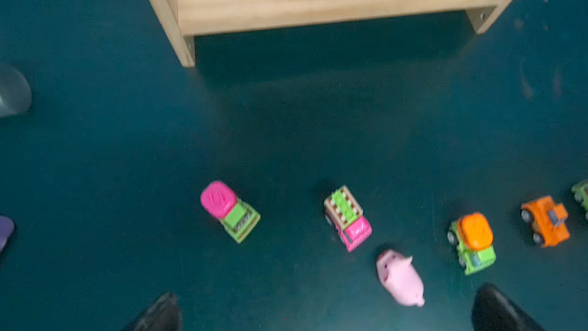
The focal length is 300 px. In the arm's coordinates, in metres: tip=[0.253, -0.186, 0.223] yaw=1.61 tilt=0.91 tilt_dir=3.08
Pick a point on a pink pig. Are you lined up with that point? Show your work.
Pink pig: pixel (398, 277)
Spot straight below the gripper: (289, 289)
Gap right in the picture ≈ 0.095 m
Gap up in the picture ≈ 0.009 m
Picture right, in the arm's axes = (cos(yaw), sin(yaw)) = (cos(1.61), sin(1.61)) = (-0.039, 0.999)
Picture up, in the arm's axes = (-sin(yaw), cos(yaw)) = (-0.999, -0.039)
Move = gap right × picture right + gap up × picture up = 0.095 × (-0.039, 0.999) + 0.009 × (-0.999, -0.039) = (-0.013, 0.095) m
Target = tip + move = (0.253, -0.186) + (-0.013, 0.095) = (0.240, -0.091) m
Distance to move = √((-0.013)² + 0.095²) = 0.096 m
Lined up (within 0.02 m)? 0.096 ≥ 0.02, so no
